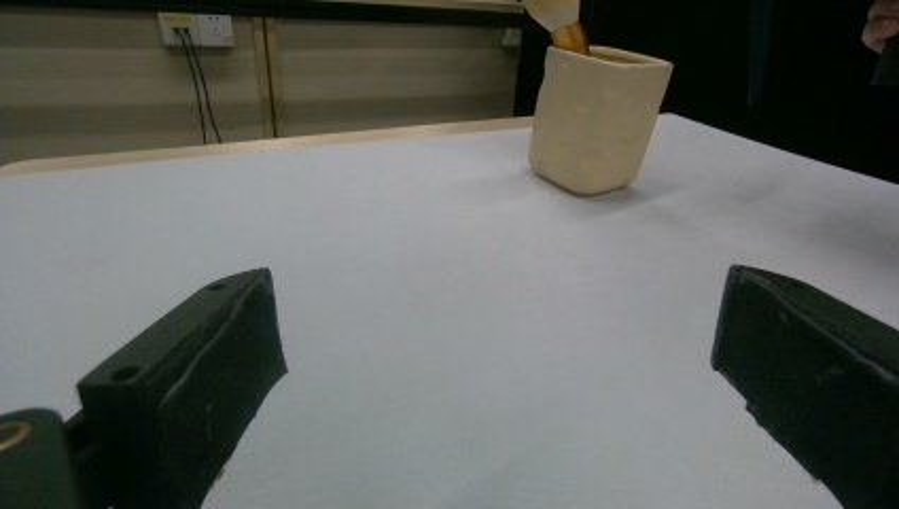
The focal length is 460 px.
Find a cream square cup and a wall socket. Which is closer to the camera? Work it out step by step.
Cream square cup: at (603, 90), depth ≈ 34.5 cm
Wall socket: at (210, 28), depth ≈ 123.6 cm
Comparison: 34.5 < 123.6
Closer to the camera: cream square cup
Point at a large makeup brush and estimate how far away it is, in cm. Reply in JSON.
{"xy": [567, 37], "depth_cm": 36.5}
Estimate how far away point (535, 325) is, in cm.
24.8
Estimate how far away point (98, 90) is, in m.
1.18
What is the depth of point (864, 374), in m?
0.06
